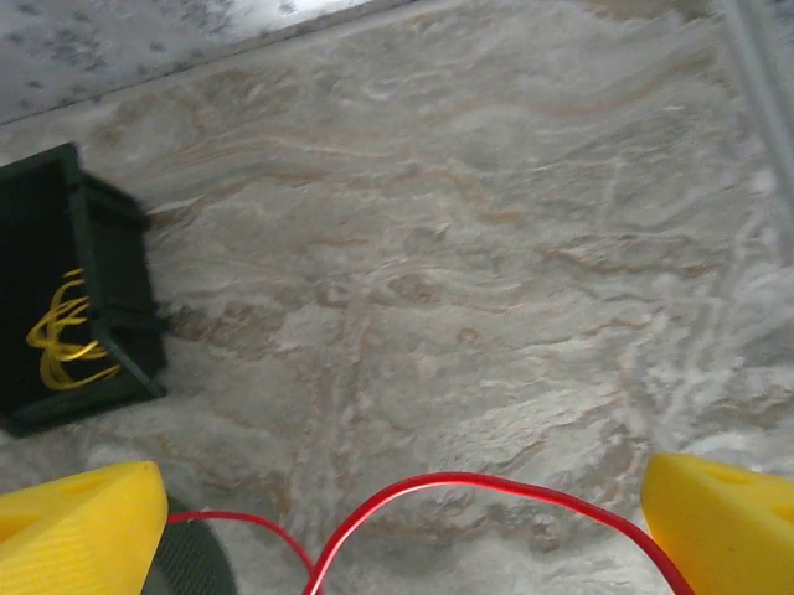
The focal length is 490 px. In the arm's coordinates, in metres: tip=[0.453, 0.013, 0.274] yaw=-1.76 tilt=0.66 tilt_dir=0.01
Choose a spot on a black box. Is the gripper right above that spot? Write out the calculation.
Black box: pixel (106, 279)
Spot straight below the gripper: (457, 419)
Error right in the picture ≈ -0.226 m
Error up in the picture ≈ 0.096 m
Picture right, in the arm's axes = (cos(yaw), sin(yaw)) = (cos(-1.76), sin(-1.76)) = (-0.188, -0.982)
Picture up, in the arm's axes = (-sin(yaw), cos(yaw)) = (0.982, -0.188)
Move = error right · picture right + error up · picture up = -0.226 · (-0.188, -0.982) + 0.096 · (0.982, -0.188) = (0.137, 0.204) m
New position = tip + move = (0.453, 0.013) + (0.137, 0.204) = (0.590, 0.217) m
Length of the move = √(0.137² + 0.204²) = 0.246 m
Lined up (within 0.02 m)? 0.246 ≥ 0.02, so no
